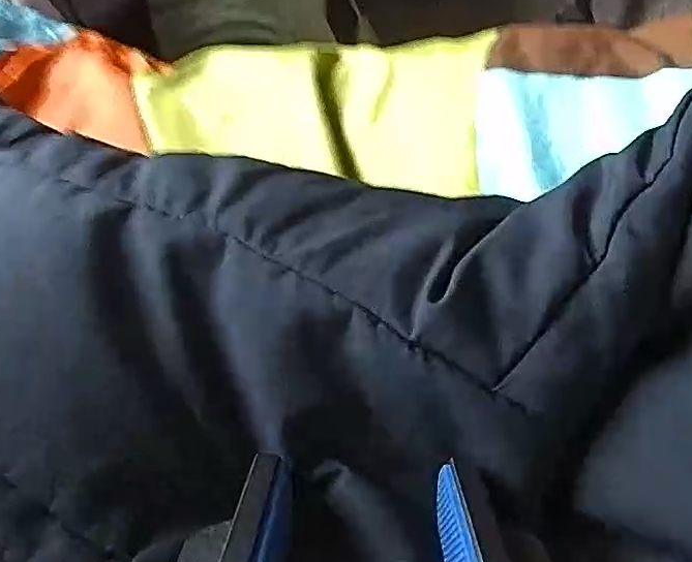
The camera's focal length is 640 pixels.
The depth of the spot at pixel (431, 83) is 24.6 cm.
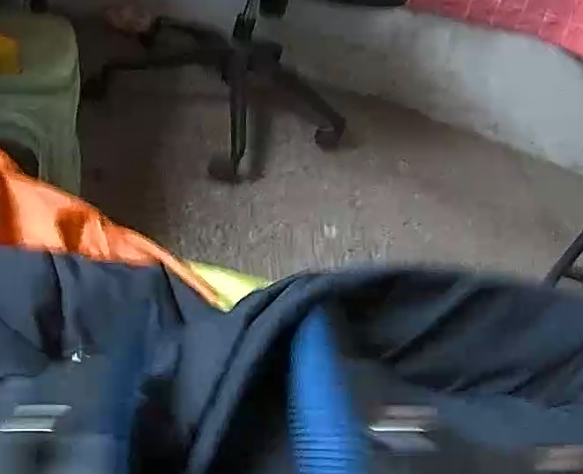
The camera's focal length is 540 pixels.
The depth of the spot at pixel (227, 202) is 115.4 cm.
